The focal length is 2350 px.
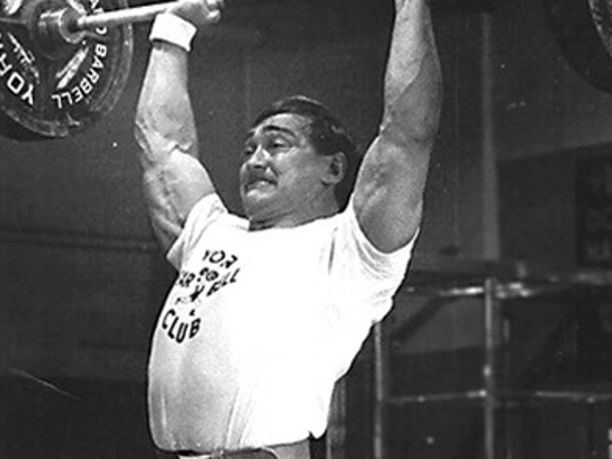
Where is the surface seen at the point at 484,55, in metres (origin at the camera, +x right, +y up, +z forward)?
(0.34, 0.33, 4.47)

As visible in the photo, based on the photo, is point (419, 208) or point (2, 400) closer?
point (419, 208)

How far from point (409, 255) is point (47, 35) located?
1025 mm

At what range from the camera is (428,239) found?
14.3ft

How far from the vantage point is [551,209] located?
14.7 feet

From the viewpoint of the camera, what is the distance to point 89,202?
4922 millimetres

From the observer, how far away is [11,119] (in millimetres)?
4808

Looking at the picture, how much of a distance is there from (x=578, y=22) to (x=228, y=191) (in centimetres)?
72

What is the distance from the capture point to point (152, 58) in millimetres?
4434

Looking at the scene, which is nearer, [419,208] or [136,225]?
[419,208]

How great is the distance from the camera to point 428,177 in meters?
4.24

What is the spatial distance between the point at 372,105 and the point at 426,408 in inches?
23.1

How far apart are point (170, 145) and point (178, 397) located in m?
0.55

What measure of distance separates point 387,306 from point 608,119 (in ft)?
1.98

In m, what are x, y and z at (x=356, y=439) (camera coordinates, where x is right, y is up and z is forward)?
(0.10, -0.40, 4.44)

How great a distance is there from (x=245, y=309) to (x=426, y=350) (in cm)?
56

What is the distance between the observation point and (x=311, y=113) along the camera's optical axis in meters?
4.22

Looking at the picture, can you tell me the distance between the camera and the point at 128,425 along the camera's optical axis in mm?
4743

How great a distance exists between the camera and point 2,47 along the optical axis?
4754mm

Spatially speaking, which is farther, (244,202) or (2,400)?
(2,400)

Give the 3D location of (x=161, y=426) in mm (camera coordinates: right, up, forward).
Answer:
(-253, -346, 4135)
